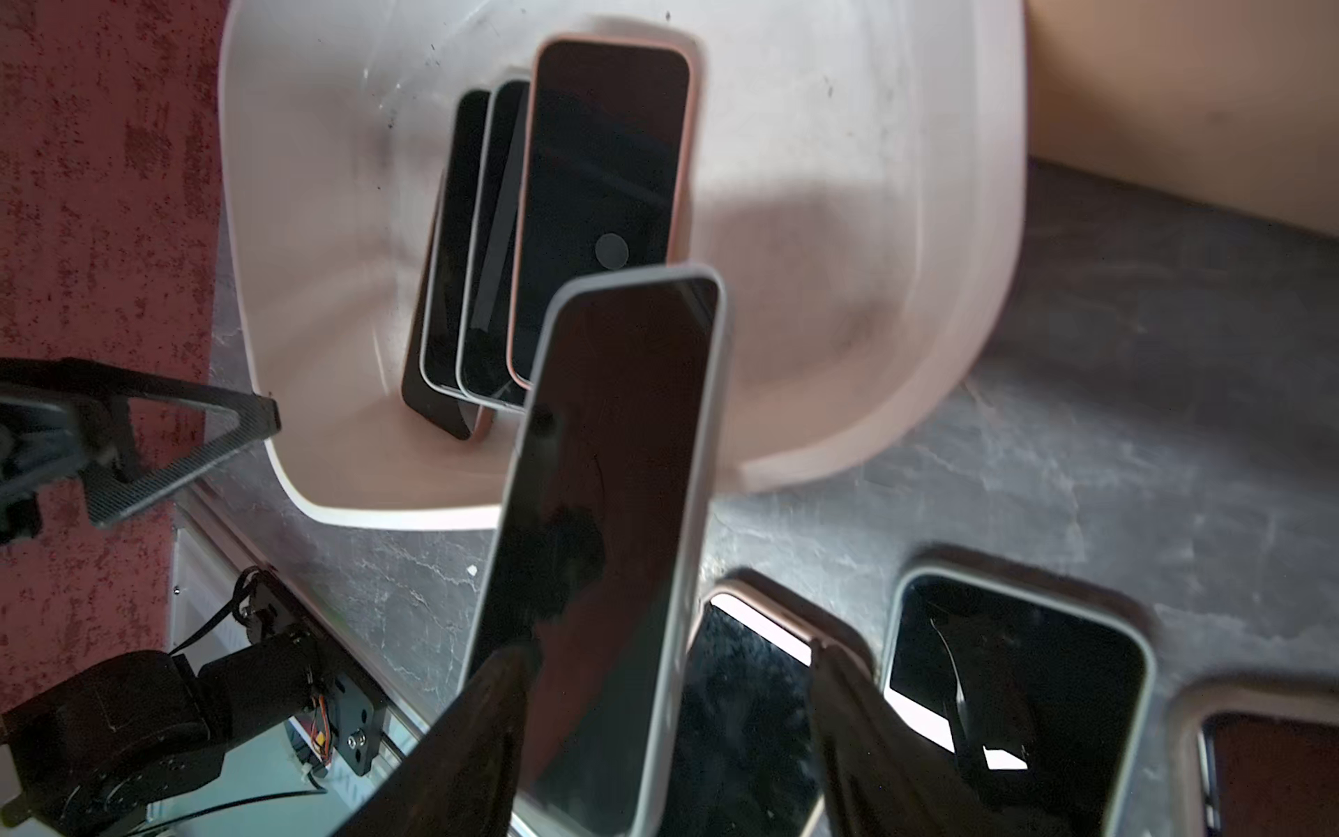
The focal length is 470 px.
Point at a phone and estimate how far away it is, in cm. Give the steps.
Pixel: (611, 91)
Edges: (521, 207), (676, 224)
Apparent size = √((676 - 521)² + (224 - 207)²) = 156 px
Actual size ≈ 8.0 cm
Depth = focal length × actual size / apparent size = 470 × 8.0 / 156 = 24.1 cm
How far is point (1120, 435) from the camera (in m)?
0.152
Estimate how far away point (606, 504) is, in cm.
14.3
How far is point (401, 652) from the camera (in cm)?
35.7
